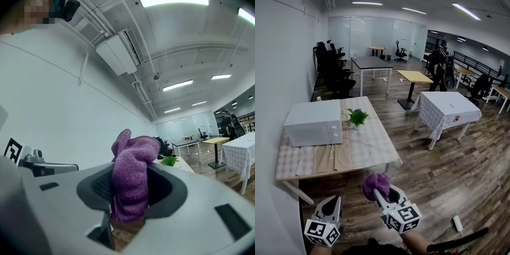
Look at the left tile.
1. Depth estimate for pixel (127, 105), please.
Approximately 234.1 cm.
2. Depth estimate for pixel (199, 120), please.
Approximately 404.7 cm.
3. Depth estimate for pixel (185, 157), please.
Approximately 268.2 cm.
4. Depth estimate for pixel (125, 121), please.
Approximately 197.6 cm.
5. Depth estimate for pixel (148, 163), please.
Approximately 9.2 cm.
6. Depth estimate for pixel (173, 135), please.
Approximately 489.9 cm.
